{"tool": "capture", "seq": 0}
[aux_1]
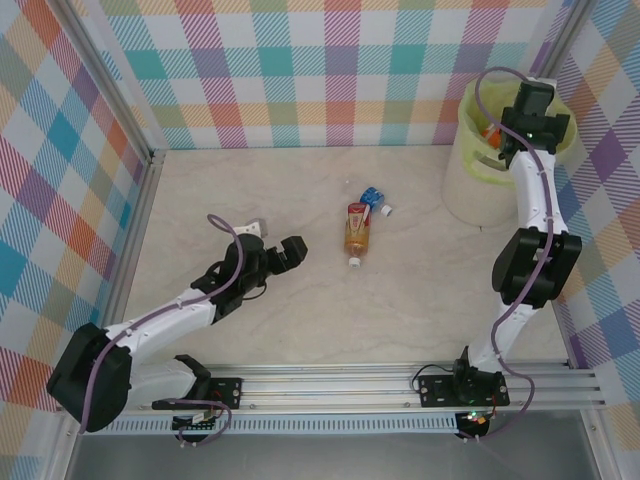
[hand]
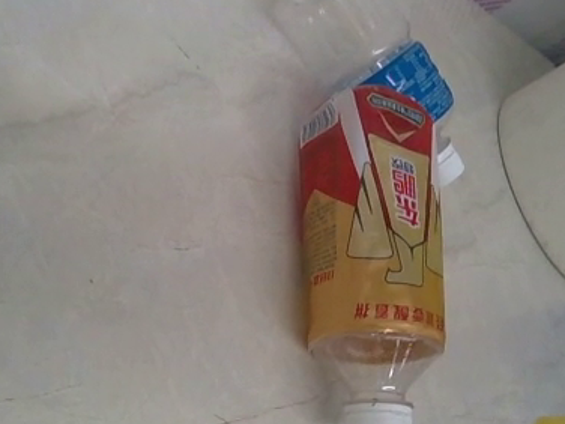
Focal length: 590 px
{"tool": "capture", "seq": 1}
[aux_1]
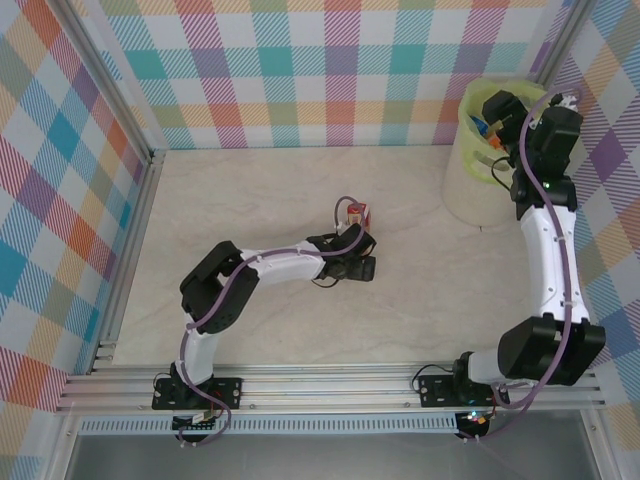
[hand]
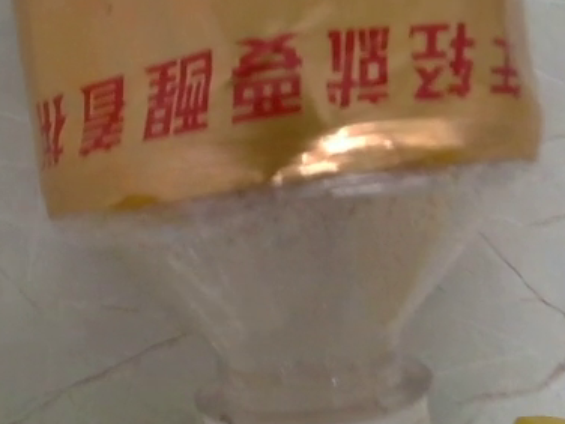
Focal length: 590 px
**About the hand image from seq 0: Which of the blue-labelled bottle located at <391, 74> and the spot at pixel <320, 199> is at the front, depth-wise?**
spot at pixel <320, 199>

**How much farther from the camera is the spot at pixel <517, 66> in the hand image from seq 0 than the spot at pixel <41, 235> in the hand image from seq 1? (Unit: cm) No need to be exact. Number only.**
60

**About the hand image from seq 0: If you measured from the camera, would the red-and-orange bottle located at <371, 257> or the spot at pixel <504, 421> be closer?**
red-and-orange bottle located at <371, 257>

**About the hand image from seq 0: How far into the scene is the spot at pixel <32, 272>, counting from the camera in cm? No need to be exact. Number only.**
22

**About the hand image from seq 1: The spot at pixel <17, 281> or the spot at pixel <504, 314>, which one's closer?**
spot at pixel <17, 281>

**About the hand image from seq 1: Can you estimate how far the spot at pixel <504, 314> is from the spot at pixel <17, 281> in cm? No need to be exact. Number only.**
10

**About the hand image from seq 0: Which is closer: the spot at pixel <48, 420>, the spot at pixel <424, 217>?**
spot at pixel <48, 420>

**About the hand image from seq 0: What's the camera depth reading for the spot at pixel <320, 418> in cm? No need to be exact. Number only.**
29

